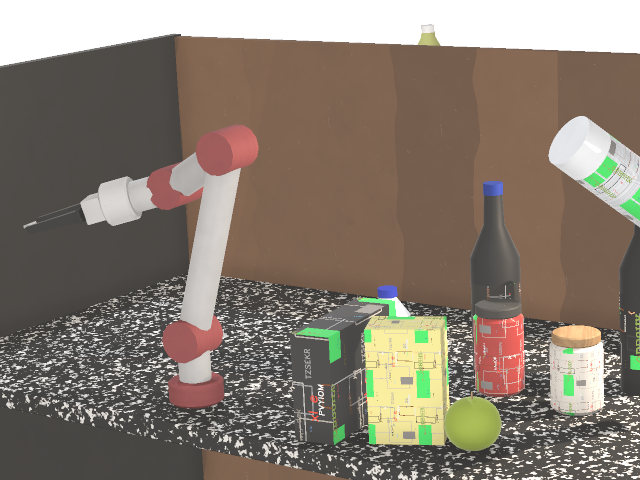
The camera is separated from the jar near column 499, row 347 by 2.70m.
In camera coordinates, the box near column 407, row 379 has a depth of 2.51m.
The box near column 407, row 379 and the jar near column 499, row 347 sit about 0.24m from each other.
